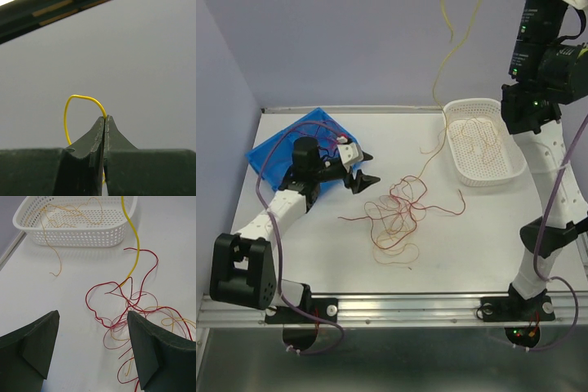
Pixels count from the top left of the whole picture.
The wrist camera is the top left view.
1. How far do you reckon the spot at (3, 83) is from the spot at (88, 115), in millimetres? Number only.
327
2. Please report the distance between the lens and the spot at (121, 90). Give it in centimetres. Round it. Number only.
50
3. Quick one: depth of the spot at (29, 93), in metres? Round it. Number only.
0.56
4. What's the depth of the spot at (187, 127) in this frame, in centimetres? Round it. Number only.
45
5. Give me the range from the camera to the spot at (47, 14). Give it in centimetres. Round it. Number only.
143
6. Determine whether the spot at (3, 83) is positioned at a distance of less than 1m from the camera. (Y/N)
Y
